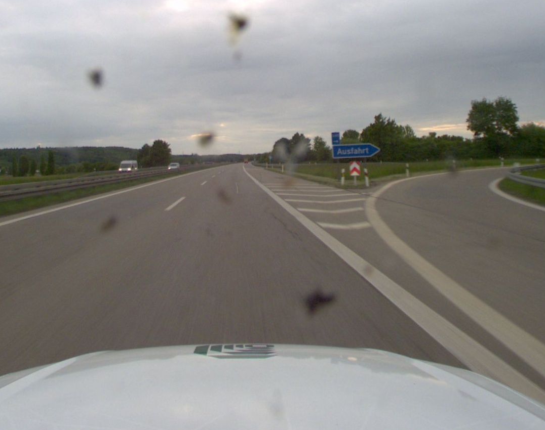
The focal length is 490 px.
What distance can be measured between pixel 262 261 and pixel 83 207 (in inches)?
448

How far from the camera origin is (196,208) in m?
15.9

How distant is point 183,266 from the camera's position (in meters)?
7.17

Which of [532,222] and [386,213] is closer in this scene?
[532,222]

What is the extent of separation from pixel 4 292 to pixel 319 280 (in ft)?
12.6

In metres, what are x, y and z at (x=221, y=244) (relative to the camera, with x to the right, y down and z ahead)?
(-0.98, 0.50, 9.01)

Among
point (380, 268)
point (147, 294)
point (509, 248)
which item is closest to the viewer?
point (147, 294)

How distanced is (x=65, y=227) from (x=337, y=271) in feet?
24.5

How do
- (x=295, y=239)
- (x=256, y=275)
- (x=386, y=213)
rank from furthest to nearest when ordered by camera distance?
(x=386, y=213) → (x=295, y=239) → (x=256, y=275)

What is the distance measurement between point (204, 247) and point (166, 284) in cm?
265

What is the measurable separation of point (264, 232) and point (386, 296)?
16.5ft

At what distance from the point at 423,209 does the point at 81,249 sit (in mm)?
10185

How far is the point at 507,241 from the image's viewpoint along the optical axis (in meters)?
9.19

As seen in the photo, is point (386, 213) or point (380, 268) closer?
point (380, 268)

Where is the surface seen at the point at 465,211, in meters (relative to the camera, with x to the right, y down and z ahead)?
(5.29, -0.16, 14.42)

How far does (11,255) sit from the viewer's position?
8.05 m

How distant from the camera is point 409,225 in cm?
1141

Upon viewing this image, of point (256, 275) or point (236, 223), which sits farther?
point (236, 223)

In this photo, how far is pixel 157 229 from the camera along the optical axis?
11026mm

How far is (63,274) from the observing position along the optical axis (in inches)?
261

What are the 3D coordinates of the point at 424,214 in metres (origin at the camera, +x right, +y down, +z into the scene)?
(3.93, -0.06, 13.56)

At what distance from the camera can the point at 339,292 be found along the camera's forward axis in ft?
18.9

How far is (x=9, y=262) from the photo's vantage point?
7.44 meters
